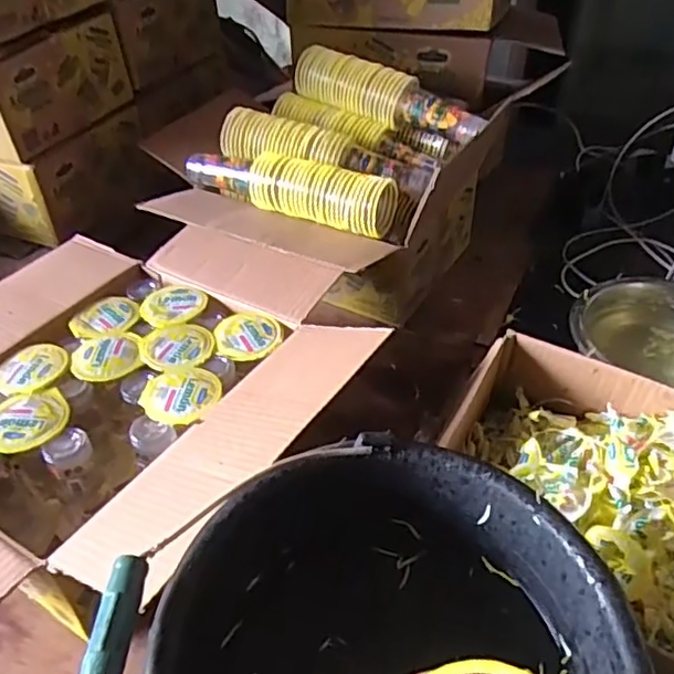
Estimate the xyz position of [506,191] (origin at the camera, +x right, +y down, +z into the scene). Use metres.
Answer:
(0.295, -0.253, 1.136)

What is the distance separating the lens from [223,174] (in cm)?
88.6

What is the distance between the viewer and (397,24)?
1.057 m

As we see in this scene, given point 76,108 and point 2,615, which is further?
point 76,108

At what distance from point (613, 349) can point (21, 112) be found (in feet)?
2.774

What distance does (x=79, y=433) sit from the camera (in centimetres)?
60.6

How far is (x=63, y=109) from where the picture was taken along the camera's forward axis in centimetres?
95.8

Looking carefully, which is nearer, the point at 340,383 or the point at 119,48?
the point at 340,383

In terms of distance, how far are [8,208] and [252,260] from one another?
460mm

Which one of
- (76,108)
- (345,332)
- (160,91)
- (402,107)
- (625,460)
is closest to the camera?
(625,460)

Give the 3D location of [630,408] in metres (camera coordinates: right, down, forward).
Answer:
(0.295, 0.072, 0.655)

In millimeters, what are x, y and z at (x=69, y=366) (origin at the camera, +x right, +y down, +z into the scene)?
(-275, 30, 669)

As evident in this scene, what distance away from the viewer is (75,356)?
68.2cm

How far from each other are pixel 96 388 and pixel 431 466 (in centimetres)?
37.2

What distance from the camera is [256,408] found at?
582mm

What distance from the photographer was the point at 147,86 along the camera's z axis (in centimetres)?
108.4

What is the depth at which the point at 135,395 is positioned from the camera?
0.645 m

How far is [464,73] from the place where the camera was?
108.2 centimetres

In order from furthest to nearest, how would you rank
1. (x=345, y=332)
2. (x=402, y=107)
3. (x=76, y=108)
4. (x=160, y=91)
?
(x=160, y=91) > (x=76, y=108) > (x=402, y=107) > (x=345, y=332)

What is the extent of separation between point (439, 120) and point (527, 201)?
1.005 ft

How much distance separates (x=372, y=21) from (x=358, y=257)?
531mm

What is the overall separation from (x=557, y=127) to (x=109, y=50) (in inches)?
35.62

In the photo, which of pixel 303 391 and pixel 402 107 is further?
pixel 402 107
